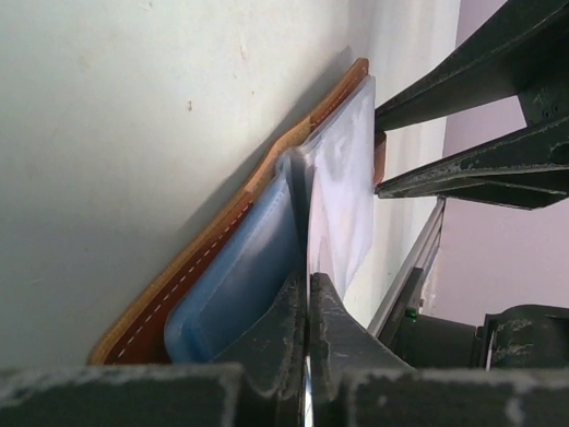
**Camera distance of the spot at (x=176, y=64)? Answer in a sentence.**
In this image, the depth of the spot at (x=176, y=64) is roughly 3.9in.

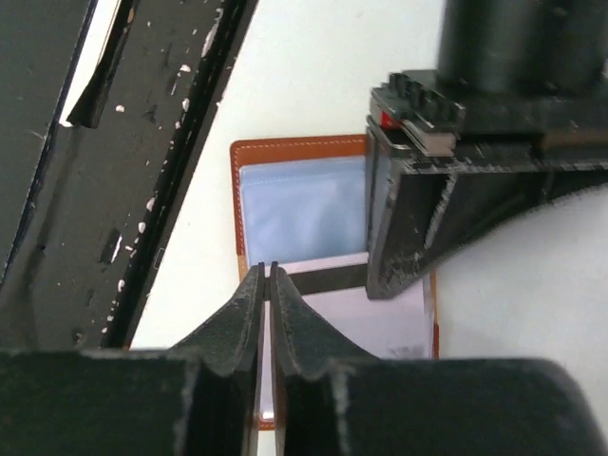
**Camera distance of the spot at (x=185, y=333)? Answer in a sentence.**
In this image, the depth of the spot at (x=185, y=333) is roughly 8.6in.

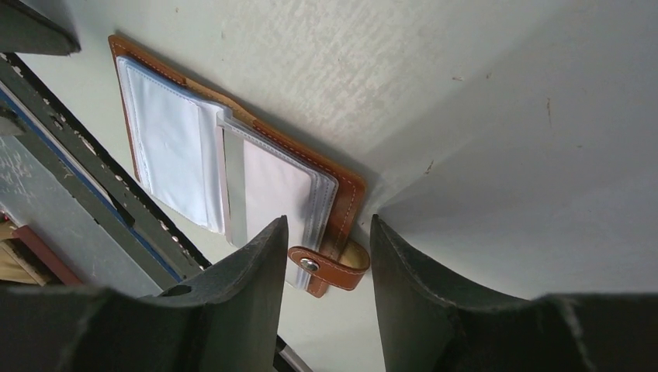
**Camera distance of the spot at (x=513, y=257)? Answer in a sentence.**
In this image, the depth of the spot at (x=513, y=257) is roughly 4.9in.

